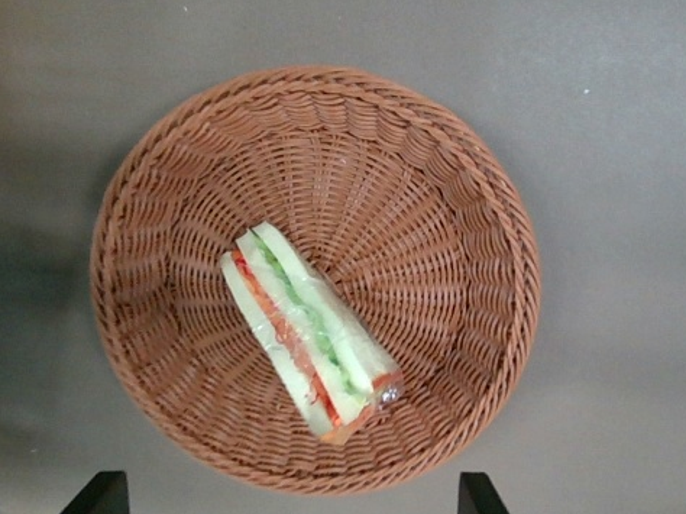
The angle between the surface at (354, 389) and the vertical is 46°.
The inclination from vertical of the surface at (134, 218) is 32°.
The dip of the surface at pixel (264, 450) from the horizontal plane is 60°.
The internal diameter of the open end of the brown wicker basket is 10.8 inches.
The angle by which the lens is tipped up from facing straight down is 15°.
